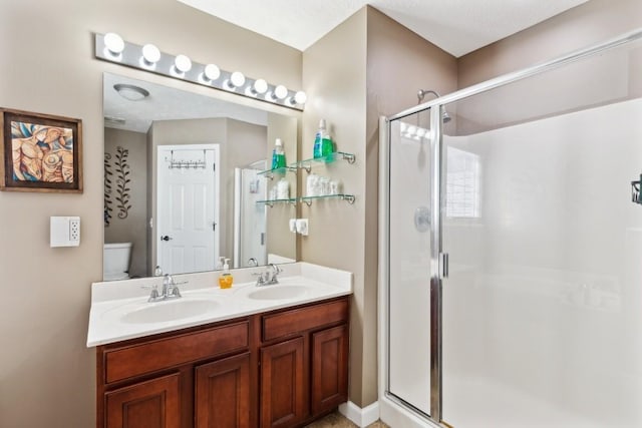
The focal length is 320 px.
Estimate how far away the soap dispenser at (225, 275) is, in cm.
202.4
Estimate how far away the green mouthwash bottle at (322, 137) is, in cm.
215.4
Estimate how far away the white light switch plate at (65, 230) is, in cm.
156.7
